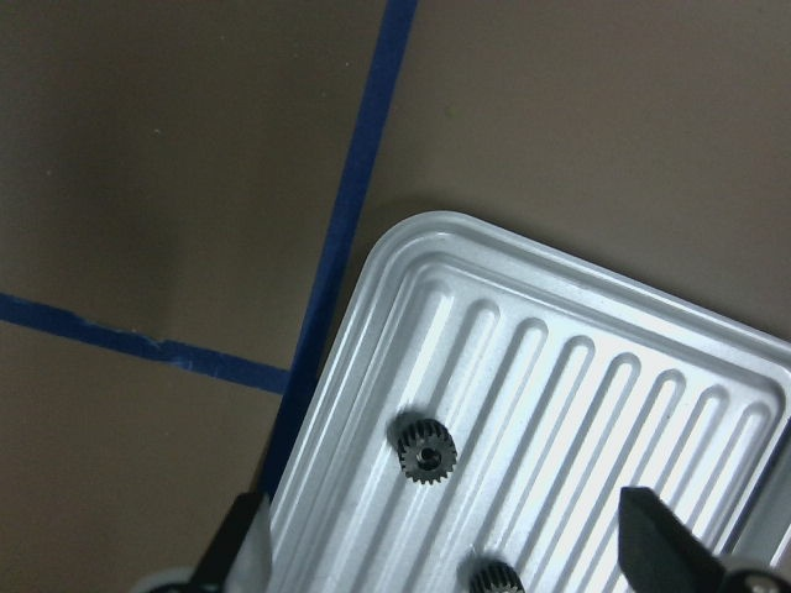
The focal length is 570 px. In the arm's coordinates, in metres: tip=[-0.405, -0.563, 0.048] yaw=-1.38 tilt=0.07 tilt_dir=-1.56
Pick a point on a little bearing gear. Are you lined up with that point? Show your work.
Little bearing gear: pixel (427, 450)
Spot straight below the gripper: (422, 438)
Error right in the image ≈ 0.003 m
Error up in the image ≈ -0.007 m
Image right, in the arm's axes = (cos(yaw), sin(yaw)) = (cos(-1.38), sin(-1.38)) = (0.190, -0.982)
Image up, in the arm's axes = (-sin(yaw), cos(yaw)) = (0.982, 0.190)
Move = error right × image right + error up × image up = 0.003 × (0.190, -0.982) + (-0.007) × (0.982, 0.190) = (-0.006, -0.004) m
Goal = tip + move = (-0.405, -0.563) + (-0.006, -0.004) = (-0.411, -0.567) m
Length of the move = √((-0.006)² + (-0.004)²) = 0.007 m
Lined up (within 0.02 m)? 0.007 < 0.02, so yes
